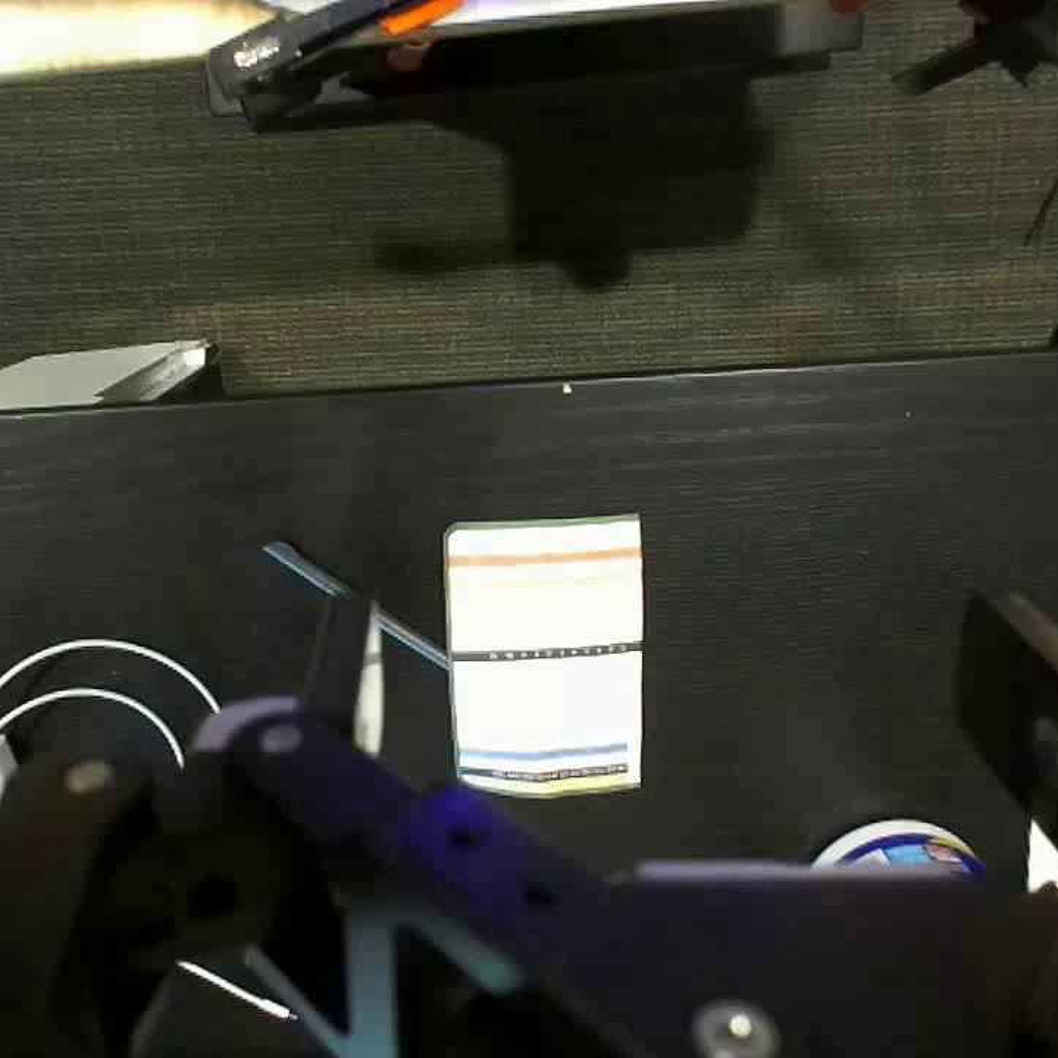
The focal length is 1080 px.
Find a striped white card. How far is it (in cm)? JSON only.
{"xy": [547, 661], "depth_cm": 56.9}
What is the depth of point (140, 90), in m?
1.289
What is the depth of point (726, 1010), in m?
0.071
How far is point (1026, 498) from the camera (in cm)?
55.7
